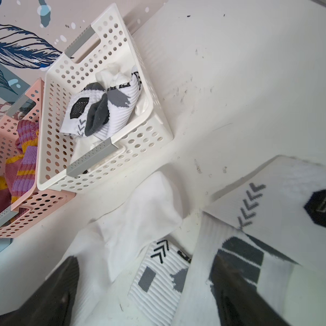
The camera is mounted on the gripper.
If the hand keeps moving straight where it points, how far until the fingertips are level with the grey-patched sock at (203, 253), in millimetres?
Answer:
The grey-patched sock at (203, 253): 60 millimetres.
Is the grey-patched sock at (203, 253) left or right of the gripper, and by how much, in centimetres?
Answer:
That's 5.7 centimetres to the right.
